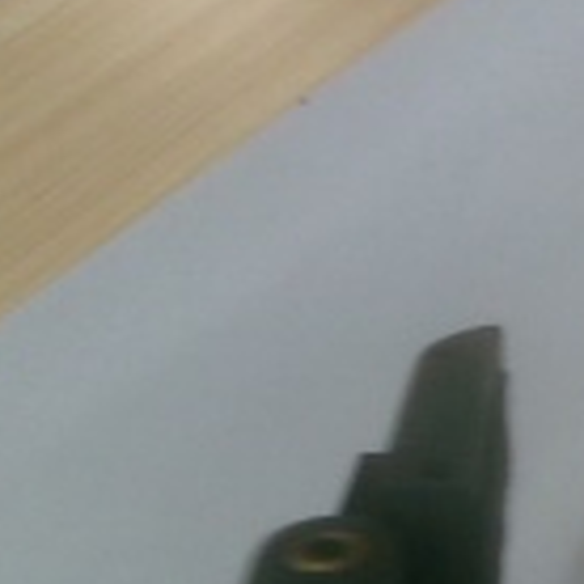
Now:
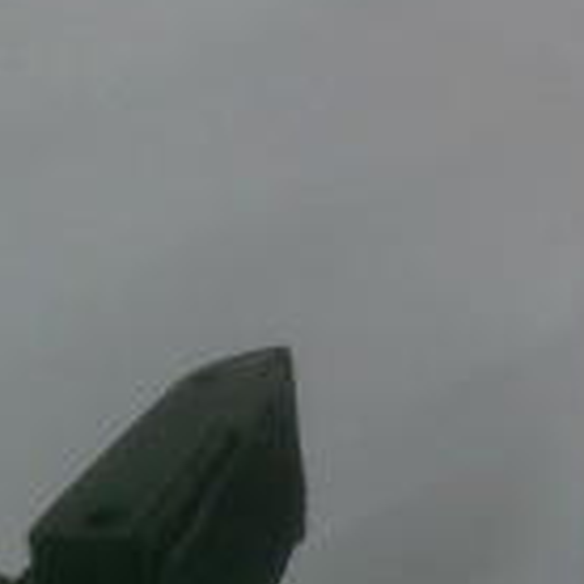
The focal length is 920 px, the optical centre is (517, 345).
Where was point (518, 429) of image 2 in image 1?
out of view
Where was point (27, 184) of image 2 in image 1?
out of view
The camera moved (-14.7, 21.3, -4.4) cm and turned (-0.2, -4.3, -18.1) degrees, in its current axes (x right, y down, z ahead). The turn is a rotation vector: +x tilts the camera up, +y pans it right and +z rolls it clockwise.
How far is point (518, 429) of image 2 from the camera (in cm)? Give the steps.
Match in image 1: out of view, so can't triangulate
Depth by eye ~ 14.3 cm
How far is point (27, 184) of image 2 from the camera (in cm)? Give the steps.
Match in image 1: out of view, so can't triangulate
Depth by eye ~ 15.5 cm
